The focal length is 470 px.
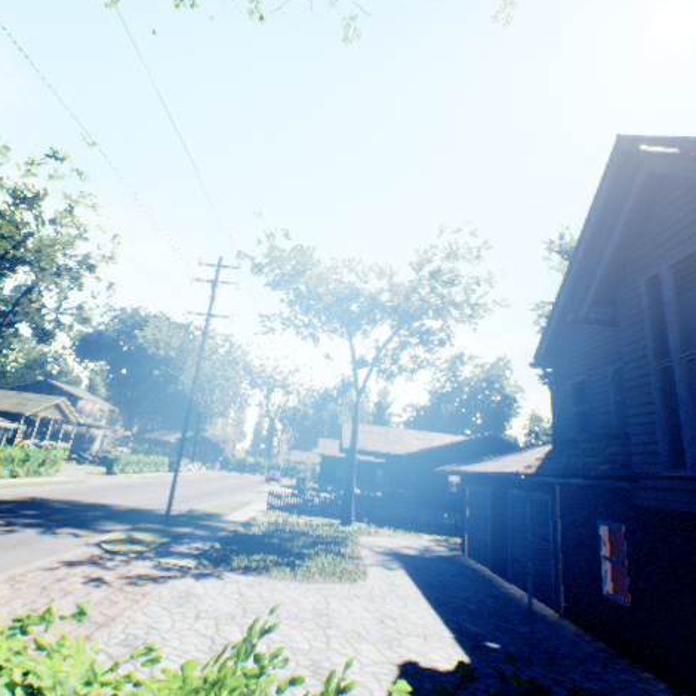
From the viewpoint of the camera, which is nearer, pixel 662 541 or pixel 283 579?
pixel 662 541

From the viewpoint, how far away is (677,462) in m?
8.98

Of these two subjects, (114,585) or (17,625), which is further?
(114,585)

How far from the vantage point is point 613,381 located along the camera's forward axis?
1199 cm

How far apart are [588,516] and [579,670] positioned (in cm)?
381

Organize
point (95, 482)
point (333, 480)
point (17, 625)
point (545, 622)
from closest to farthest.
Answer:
point (17, 625)
point (545, 622)
point (95, 482)
point (333, 480)

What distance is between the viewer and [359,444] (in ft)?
118

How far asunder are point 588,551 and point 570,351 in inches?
202

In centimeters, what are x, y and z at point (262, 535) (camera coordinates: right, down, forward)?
(-355, 747, 2010)

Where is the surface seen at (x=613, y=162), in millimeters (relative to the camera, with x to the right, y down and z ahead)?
(6503, -4633, 11573)

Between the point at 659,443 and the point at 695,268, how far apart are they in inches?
141

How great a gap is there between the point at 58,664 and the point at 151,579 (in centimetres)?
1119

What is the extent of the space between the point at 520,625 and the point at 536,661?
2476 mm

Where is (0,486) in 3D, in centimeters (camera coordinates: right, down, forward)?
(-1795, 699, 2440)

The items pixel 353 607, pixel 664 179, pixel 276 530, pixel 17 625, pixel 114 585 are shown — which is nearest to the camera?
pixel 17 625

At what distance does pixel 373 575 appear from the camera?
15683 millimetres

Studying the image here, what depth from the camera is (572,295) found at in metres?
14.0

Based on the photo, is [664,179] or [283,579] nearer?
[664,179]

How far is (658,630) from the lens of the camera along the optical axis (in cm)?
1001

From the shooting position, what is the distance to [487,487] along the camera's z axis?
20333 millimetres

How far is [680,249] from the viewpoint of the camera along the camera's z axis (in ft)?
26.5

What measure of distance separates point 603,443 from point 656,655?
3944 mm

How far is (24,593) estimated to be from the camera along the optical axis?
9279 mm
